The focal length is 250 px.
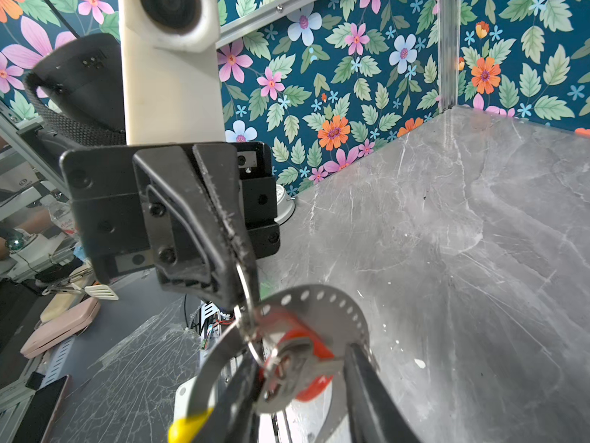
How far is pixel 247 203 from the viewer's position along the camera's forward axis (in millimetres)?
155

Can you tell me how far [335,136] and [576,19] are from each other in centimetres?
51.5

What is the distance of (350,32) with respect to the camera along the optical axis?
611mm

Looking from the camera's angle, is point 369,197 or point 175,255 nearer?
point 175,255

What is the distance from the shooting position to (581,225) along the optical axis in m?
0.36

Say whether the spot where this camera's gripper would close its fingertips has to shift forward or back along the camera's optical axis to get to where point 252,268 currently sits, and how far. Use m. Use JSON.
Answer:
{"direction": "back", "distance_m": 0.022}

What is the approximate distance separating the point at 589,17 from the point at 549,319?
513mm

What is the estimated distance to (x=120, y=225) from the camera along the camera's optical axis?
0.12 m

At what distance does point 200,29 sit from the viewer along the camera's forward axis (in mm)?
102

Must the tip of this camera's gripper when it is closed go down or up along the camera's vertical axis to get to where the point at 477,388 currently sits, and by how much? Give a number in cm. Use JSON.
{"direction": "down", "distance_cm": 13.3}

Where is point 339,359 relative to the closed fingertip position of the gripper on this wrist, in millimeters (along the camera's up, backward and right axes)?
(-3, -3, 16)

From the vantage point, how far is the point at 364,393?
0.222 feet

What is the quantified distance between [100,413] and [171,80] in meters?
0.57

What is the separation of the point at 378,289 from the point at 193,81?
39.0 cm

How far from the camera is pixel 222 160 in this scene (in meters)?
0.12

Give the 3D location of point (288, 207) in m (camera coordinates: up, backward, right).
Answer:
(0.036, -0.650, -0.013)

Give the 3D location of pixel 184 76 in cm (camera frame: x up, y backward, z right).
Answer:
(6.5, -11.9, -5.3)

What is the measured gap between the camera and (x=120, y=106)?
16.8cm

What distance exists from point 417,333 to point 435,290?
0.07 m

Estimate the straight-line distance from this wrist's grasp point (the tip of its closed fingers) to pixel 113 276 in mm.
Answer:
107

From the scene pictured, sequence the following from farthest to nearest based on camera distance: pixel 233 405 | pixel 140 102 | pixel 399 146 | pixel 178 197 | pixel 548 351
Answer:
pixel 399 146 > pixel 548 351 > pixel 140 102 > pixel 178 197 > pixel 233 405

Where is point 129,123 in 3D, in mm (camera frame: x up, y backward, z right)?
(46, -125, -82)

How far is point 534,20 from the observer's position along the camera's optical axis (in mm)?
484

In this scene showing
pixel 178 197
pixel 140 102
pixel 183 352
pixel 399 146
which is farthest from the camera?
pixel 399 146

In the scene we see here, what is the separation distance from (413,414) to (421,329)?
9.8cm

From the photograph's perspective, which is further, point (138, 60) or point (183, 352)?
point (183, 352)

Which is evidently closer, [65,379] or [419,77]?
[65,379]
